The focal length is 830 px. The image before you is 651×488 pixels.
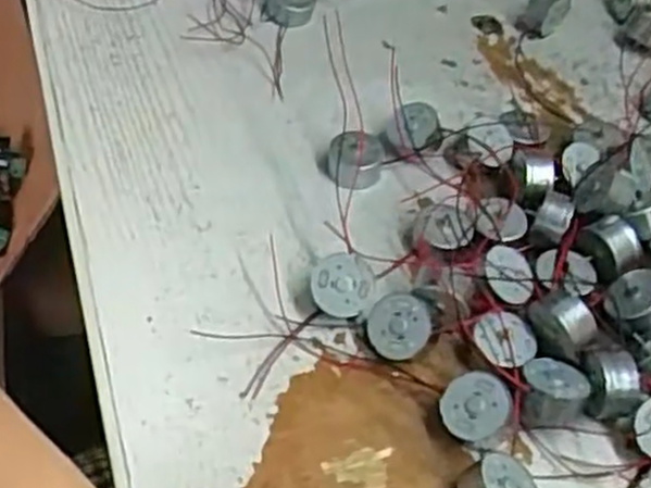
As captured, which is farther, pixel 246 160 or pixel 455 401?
pixel 246 160

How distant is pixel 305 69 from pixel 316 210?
92 millimetres

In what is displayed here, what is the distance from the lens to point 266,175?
0.36 m

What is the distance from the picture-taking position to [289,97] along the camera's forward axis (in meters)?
0.40

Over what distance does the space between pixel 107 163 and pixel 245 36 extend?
0.357 ft

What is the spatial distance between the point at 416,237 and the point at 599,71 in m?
0.17

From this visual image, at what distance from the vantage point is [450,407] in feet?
0.94

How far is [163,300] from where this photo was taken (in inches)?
12.36

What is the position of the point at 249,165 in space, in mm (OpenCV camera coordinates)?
(-34, -34, 366)

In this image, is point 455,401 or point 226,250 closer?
point 455,401

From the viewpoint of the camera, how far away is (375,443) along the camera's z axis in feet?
0.94

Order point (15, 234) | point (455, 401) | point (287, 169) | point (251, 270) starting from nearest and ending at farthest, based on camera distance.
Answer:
point (455, 401), point (251, 270), point (287, 169), point (15, 234)

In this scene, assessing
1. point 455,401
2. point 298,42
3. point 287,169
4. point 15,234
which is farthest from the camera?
point 15,234

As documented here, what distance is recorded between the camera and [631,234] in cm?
33.3

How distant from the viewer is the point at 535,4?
44.3 cm

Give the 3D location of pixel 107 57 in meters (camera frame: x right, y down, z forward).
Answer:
(-0.108, -0.092, 0.409)

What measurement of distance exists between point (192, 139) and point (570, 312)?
0.595ft

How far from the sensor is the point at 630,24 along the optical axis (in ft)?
1.47

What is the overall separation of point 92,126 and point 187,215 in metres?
0.07

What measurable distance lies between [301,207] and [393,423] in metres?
0.11

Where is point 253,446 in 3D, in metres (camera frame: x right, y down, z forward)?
(-0.025, 0.069, 0.284)

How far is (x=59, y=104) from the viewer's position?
1.245ft

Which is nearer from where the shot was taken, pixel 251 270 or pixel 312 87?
pixel 251 270
